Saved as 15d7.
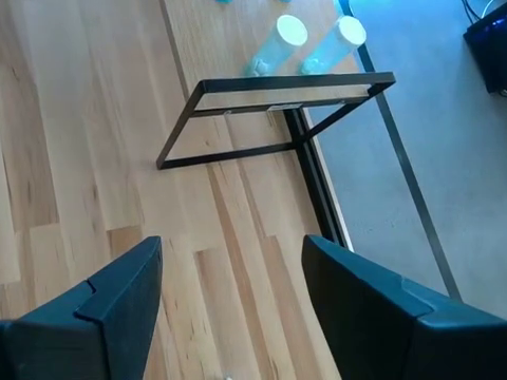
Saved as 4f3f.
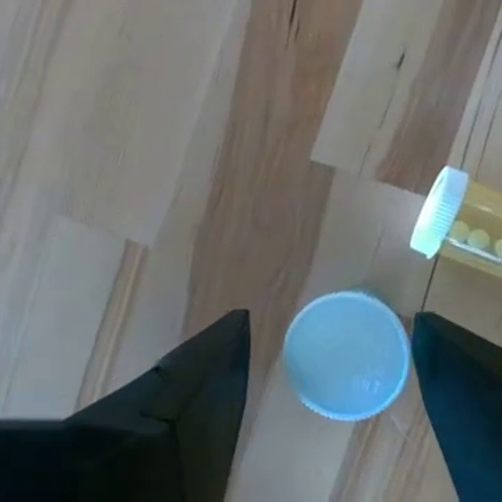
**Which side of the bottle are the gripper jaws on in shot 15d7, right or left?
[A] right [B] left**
B

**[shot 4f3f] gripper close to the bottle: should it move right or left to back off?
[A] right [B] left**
B

